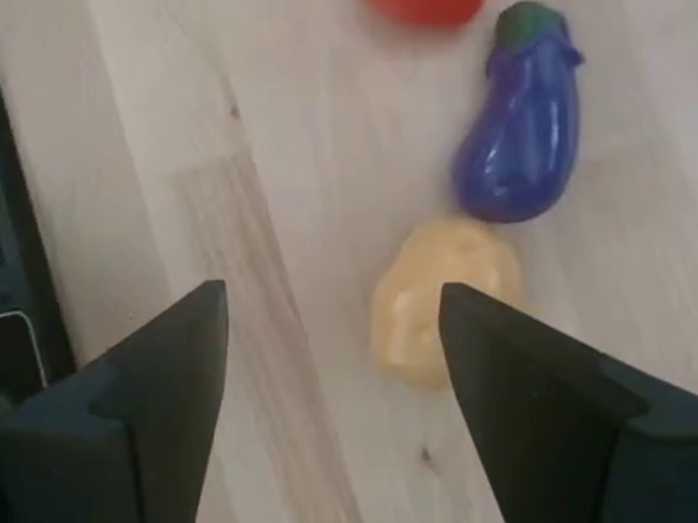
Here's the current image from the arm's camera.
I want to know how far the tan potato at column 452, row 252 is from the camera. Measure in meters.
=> Somewhere near 0.166 meters.
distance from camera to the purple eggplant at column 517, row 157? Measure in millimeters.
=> It's about 160 millimeters away.
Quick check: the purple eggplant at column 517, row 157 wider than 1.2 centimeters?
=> yes
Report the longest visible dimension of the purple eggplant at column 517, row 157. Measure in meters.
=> Probably 0.067 meters.
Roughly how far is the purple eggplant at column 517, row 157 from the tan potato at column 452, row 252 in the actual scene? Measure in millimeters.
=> Around 33 millimeters, point to point.
